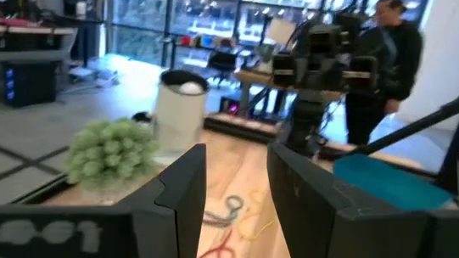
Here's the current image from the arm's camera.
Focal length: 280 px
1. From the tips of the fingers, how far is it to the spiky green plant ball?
That's about 32.8 cm.
